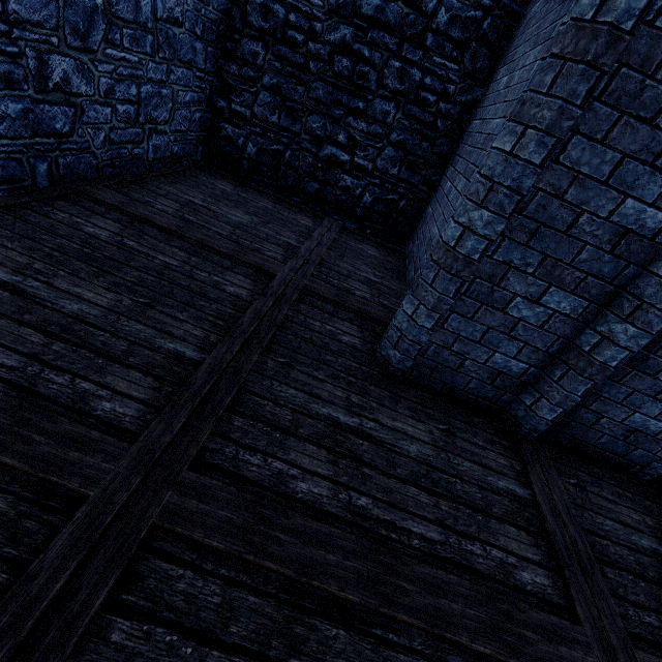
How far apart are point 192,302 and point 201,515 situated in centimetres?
201

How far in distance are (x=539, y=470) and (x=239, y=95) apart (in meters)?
7.61

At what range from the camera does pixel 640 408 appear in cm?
317

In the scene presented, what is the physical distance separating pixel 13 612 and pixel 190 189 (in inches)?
217

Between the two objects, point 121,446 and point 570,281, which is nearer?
point 121,446

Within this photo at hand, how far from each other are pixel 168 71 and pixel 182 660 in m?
6.75

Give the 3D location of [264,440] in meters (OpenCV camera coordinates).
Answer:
(-0.47, 0.77, 2.35)

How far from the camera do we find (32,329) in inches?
93.3

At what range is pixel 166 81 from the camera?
201 inches

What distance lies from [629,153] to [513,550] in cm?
283

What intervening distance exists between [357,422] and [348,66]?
6396mm

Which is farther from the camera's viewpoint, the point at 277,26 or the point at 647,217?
the point at 277,26

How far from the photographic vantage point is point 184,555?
1676 mm

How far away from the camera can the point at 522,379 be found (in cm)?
325

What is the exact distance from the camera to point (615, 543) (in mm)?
2744

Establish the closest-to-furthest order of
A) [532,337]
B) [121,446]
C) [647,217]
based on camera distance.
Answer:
[121,446]
[647,217]
[532,337]

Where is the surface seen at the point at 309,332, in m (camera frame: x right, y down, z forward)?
(-0.23, 0.02, 3.55)

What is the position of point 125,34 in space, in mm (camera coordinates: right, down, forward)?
(-2564, -3700, 4133)

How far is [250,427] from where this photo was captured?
7.83 feet

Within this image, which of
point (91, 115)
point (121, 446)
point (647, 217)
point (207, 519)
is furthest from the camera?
point (91, 115)

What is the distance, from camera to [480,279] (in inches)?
111

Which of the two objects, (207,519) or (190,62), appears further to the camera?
(190,62)

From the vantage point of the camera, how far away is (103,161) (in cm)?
460
